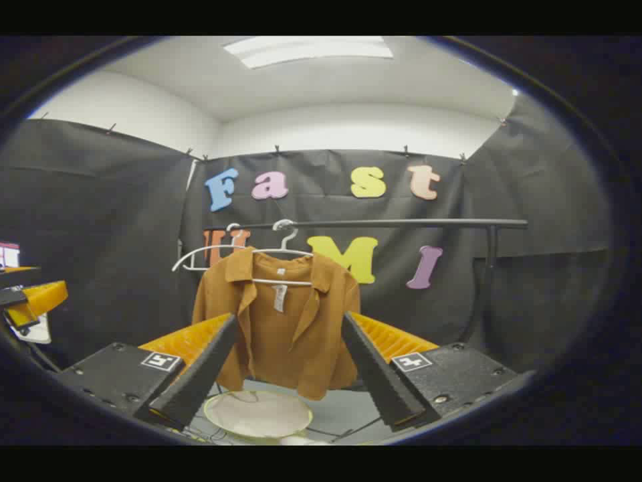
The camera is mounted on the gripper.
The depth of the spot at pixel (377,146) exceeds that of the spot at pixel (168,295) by 24.2 cm.
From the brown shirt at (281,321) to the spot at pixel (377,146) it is 123.4 cm.
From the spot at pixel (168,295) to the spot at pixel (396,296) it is 129.1 cm.
